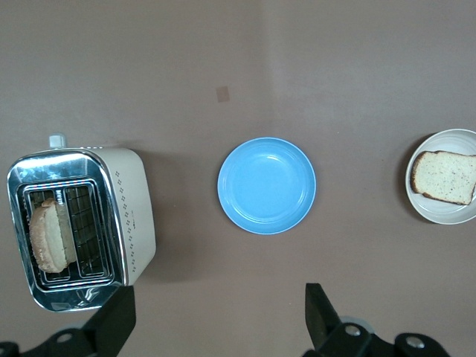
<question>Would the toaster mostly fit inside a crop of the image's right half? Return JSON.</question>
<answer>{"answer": "no"}</answer>
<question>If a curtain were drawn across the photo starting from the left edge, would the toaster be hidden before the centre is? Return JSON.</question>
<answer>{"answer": "yes"}</answer>
